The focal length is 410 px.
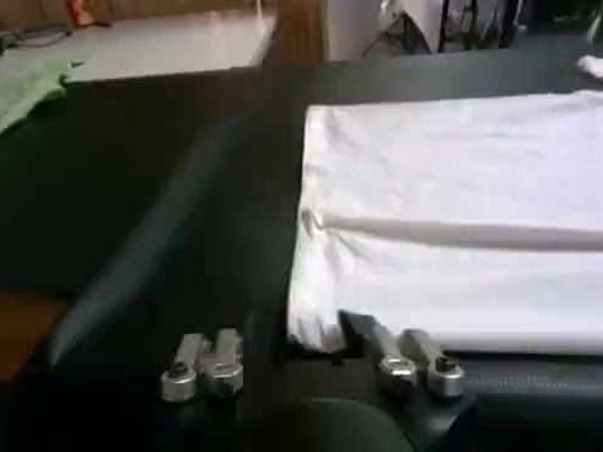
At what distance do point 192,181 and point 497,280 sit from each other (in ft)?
0.95

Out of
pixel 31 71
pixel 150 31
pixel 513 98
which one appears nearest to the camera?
pixel 513 98

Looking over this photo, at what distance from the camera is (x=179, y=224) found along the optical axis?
35.2cm

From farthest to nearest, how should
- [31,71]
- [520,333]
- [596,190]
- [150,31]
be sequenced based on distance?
1. [150,31]
2. [31,71]
3. [596,190]
4. [520,333]

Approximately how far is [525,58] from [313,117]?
13.99 inches

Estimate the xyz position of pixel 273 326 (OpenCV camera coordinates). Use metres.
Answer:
(-0.018, 0.063, 0.255)

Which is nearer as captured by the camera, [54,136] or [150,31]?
[54,136]

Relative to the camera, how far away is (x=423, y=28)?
10.715 ft

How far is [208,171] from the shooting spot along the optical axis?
1.386ft

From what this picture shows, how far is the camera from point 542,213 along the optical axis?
31.9cm

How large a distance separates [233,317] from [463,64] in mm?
537

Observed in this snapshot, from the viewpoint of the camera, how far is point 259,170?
41.6cm

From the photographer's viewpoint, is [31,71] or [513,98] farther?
[31,71]

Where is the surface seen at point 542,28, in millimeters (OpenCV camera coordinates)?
(2034, -1671, 3528)

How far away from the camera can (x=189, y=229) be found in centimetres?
34.4

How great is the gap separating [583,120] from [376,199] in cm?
25.9

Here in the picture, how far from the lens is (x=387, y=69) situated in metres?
0.62

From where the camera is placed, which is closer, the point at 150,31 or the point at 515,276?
the point at 515,276

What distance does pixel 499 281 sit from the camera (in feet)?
0.89

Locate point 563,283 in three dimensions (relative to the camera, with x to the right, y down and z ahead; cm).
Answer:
(16.7, 3.7, 26.8)

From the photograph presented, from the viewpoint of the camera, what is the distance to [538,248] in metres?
0.30

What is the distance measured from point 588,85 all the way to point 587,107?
8.9 cm

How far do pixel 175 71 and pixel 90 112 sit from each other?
204mm
